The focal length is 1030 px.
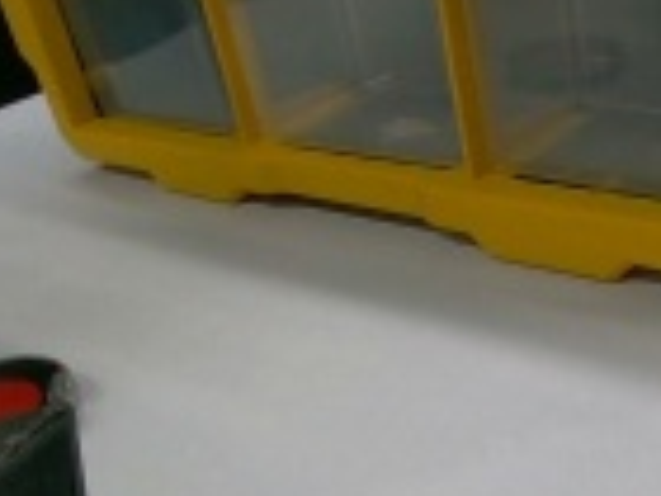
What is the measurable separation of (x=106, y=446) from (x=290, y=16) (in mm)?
176

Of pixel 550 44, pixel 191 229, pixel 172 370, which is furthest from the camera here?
pixel 191 229

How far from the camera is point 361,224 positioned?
0.404m

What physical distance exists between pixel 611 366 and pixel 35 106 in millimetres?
493

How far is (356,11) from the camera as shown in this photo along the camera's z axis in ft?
1.210

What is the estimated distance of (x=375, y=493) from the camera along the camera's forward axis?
0.252m

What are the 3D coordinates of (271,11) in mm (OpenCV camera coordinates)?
(-20, -86, 402)

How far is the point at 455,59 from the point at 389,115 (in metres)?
0.051

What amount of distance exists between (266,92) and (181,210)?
0.230ft

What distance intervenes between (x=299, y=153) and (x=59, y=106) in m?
0.163

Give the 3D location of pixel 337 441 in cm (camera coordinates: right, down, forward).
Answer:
(0.2, 5.2, 27.6)

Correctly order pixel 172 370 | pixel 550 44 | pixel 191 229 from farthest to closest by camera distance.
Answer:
pixel 191 229
pixel 172 370
pixel 550 44

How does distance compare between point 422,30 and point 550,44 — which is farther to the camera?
point 422,30

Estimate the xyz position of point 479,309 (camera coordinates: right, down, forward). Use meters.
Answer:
(0.048, 0.019, 0.323)

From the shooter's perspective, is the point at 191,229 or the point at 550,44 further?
the point at 191,229

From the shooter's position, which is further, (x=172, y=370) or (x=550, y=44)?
(x=172, y=370)

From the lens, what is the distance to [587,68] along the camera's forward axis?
308 mm

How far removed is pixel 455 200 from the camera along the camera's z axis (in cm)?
35.5

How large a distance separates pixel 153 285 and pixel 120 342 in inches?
1.63

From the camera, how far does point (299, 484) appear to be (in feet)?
0.863

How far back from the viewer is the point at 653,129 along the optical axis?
11.78 inches

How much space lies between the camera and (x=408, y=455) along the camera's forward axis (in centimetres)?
26.3

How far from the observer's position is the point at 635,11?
28.8 cm
